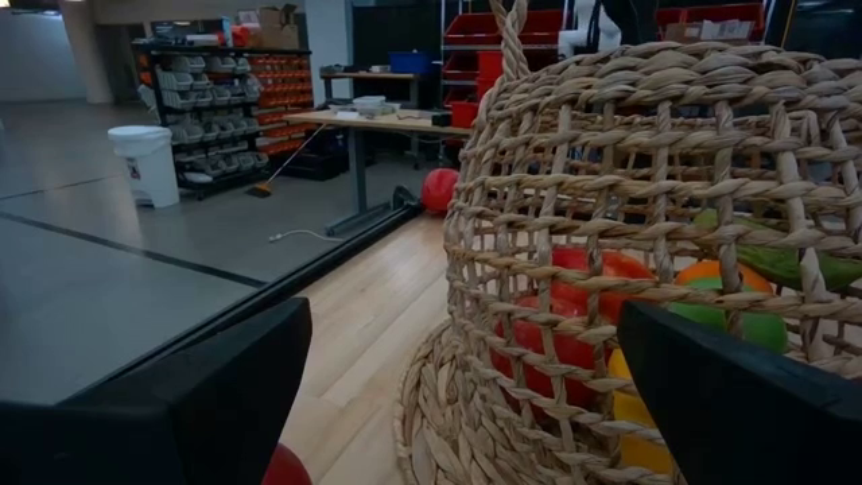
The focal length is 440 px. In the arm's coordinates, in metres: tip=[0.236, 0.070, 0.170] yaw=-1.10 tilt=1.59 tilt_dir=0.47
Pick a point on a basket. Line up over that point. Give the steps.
Basket: pixel (644, 147)
Going straight down, the gripper lands: below the image
Offset right in the image ~ 0.075 m
Offset up in the image ~ 0.084 m
Image right, in the arm's axes = (cos(yaw), sin(yaw)) = (cos(-1.10), sin(-1.10)) = (0.454, -0.891)
Image up, in the arm's axes = (-sin(yaw), cos(yaw)) = (0.891, 0.454)
Move = offset right * image right + offset up * image up = 0.075 * (0.454, -0.891) + 0.084 * (0.891, 0.454) = (0.109, -0.029) m
Target = tip + move = (0.236, 0.070) + (0.109, -0.029) = (0.345, 0.041) m
Length of the move = sqrt(0.109**2 + (-0.029)**2) = 0.113 m
Lined up before moving (within 0.02 m)? 0.113 >= 0.02, so no
